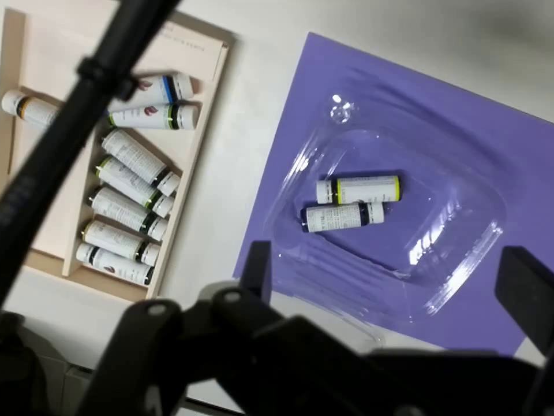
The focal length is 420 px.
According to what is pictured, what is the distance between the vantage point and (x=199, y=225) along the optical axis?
443 millimetres

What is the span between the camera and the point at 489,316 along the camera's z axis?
44.4cm

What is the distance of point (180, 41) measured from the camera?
35.0 centimetres

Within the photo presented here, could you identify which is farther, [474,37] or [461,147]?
[461,147]

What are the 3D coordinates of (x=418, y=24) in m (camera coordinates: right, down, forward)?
(0.119, -0.153, 0.347)

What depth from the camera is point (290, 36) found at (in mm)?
363

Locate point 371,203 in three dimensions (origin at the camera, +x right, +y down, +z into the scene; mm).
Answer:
(90, -5, 393)

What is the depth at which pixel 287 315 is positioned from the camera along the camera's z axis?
1.548 ft

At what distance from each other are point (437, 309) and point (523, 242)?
112 millimetres

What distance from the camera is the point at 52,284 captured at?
1.619ft

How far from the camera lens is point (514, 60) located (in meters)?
0.348

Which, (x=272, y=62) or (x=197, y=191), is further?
(x=197, y=191)

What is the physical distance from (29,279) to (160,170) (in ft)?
0.719

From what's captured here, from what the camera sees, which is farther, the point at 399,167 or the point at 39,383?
the point at 39,383

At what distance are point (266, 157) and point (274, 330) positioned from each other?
12.64 inches

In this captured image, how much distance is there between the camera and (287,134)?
0.396 metres

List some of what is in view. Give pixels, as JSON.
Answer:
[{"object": "round-cornered clear-plastic container", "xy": [460, 286]}]

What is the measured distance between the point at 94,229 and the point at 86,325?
143mm
